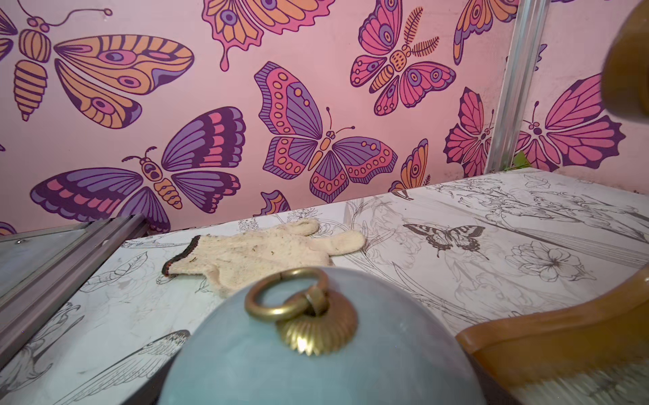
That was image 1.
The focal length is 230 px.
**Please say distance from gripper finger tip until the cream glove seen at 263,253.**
6.5 inches.

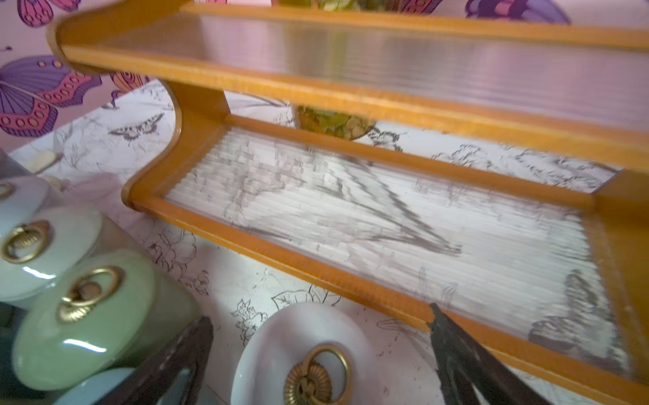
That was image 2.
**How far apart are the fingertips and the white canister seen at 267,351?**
1.6 inches.

